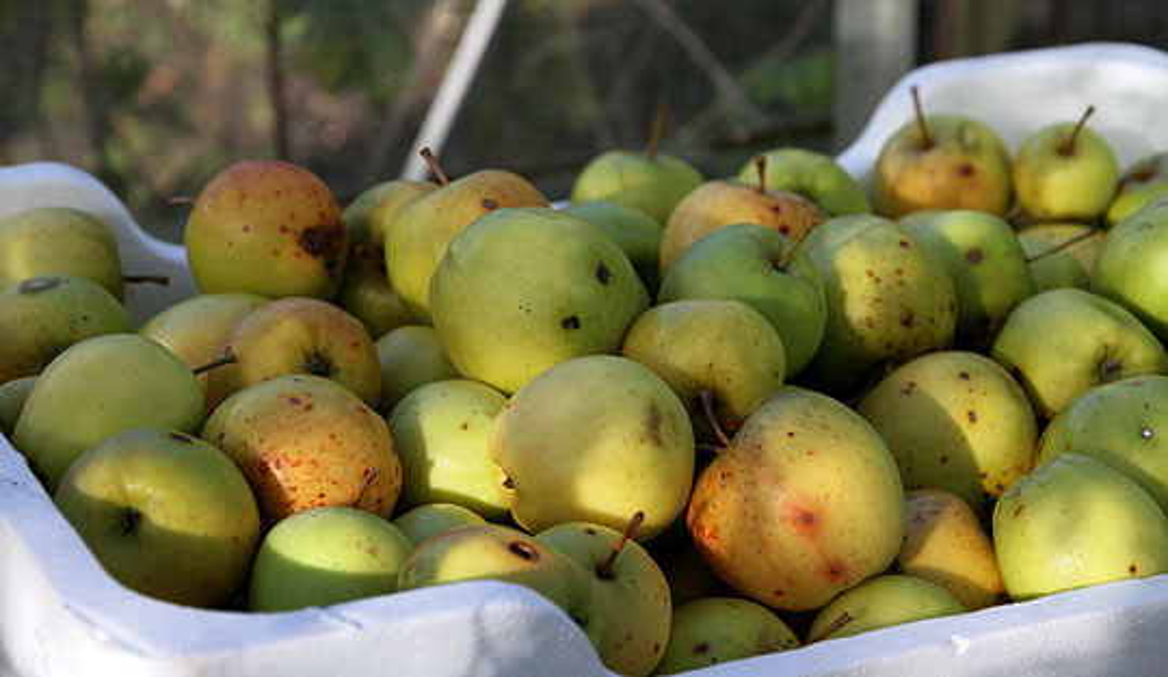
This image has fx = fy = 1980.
Measure the width of the apple at <163, 515> from the image. (Unit: cm) Answer in JSON.
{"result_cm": 6}
Can I get the width of the green apple at <799, 502>, in cm? Answer in JSON.
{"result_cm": 7}
Depth estimate for the apple at <163, 515>, please. (Unit: cm) Answer in JSON.
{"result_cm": 59}
Calculate the distance from the apple at <163, 515> to the green apple at <799, 502>. (Unit: cm) Answer in JSON.
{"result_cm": 20}
What's the range from the camera to the green apple at <799, 502>, in cm? Answer in JSON.
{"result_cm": 63}
